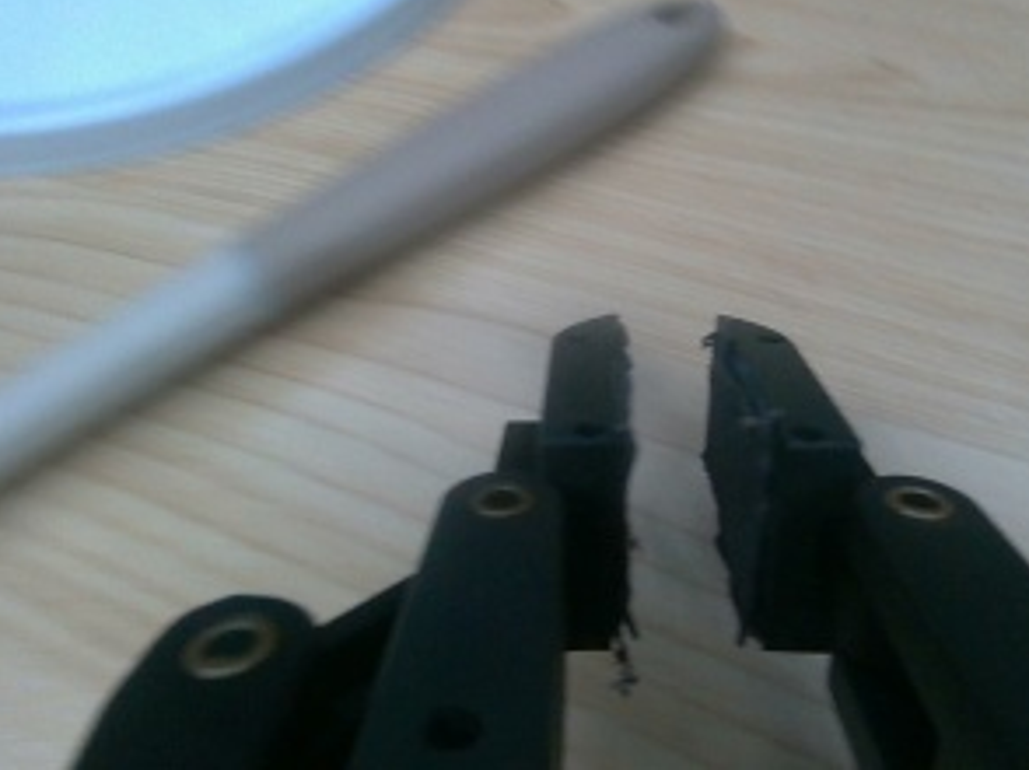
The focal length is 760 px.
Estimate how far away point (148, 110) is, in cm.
16.6
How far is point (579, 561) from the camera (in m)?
0.078
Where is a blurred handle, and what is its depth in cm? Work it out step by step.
Location: (376, 211)
Endpoints: (245, 232), (293, 313)
Size in the image = sqrt((293 - 245)^2 + (313 - 232)^2) = 94 px
Physical size: about 1.7 cm
Depth = focal length * physical size / size in the image = 760 * 1.7 / 94 = 13.7 cm
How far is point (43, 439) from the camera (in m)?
0.132
